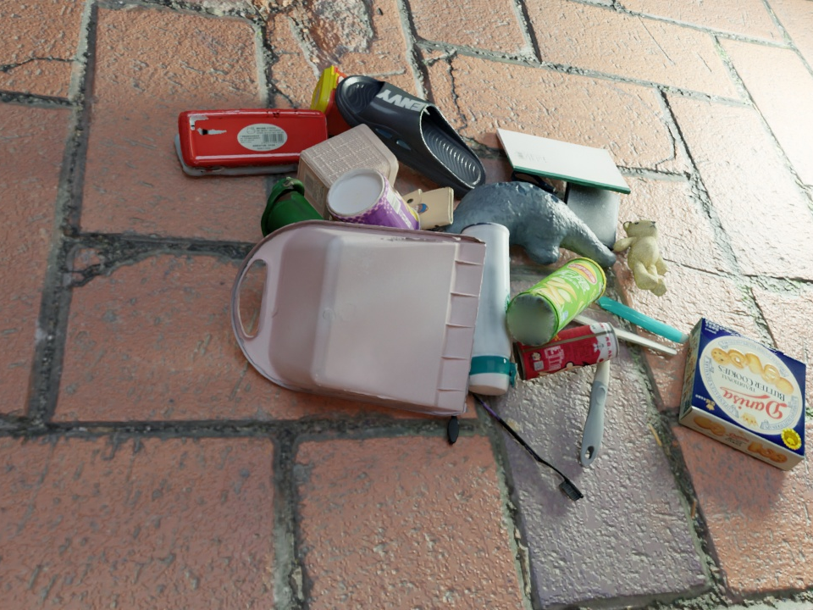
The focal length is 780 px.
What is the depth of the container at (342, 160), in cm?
109.4
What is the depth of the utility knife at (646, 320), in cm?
117.6
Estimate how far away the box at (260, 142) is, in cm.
109.9
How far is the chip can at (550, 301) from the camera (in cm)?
105.1
